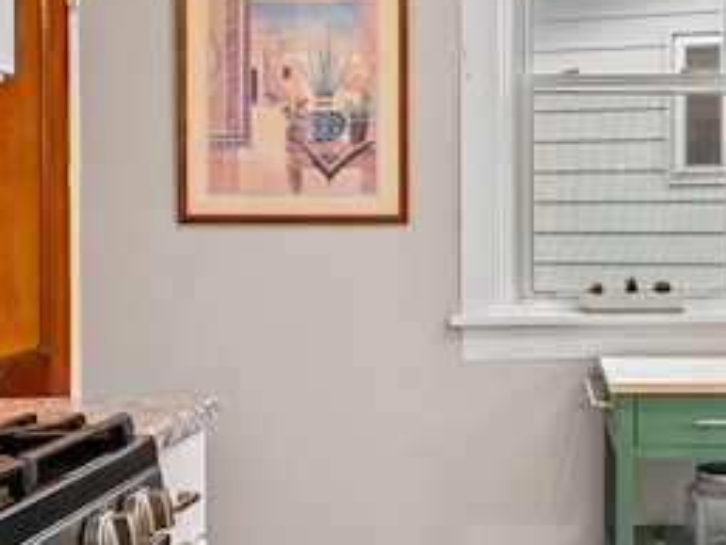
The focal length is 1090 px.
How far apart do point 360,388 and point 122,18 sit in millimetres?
1170

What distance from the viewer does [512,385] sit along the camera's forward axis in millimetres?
2920

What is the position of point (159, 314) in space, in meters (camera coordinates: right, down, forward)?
(-0.53, 0.11, 3.06)

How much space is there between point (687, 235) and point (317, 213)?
3.30ft

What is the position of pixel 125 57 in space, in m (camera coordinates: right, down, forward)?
(-0.62, -0.57, 3.06)

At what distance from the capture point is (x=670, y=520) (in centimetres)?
286

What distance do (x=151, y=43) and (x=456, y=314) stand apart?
109 cm

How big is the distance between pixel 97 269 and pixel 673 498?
1657 millimetres

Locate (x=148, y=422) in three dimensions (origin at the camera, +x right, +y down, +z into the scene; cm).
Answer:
(-32, 23, 179)

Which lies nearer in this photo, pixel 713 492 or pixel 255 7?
pixel 713 492

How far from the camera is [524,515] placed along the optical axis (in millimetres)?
2926

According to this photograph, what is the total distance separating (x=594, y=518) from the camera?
290 centimetres

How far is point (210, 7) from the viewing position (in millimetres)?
3010

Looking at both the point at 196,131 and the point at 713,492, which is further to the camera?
the point at 196,131

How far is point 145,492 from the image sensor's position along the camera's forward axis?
1530mm

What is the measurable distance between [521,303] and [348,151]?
62cm

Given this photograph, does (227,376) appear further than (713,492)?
Yes

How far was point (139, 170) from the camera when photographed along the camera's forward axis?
306cm

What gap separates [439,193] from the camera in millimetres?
2951

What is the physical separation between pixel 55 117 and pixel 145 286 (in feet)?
1.61

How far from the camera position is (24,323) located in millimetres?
2825
